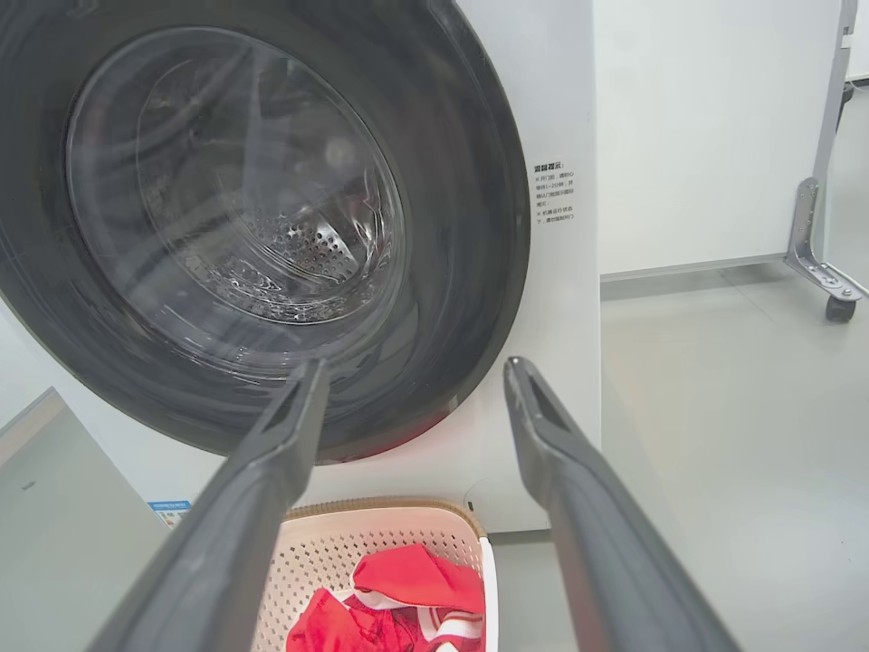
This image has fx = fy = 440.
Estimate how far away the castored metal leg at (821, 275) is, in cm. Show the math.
Physical span ~ 25.7 cm
Endpoints: (794, 204), (840, 322)
Span in pixels = sqrt((840 - 794)**2 + (322 - 204)**2) = 127 px
Depth = focal length * physical span / span in pixels = 440 * 25.7 / 127 = 89.0 cm
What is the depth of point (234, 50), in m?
0.308
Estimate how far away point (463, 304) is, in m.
0.375
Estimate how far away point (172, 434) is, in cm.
47.2
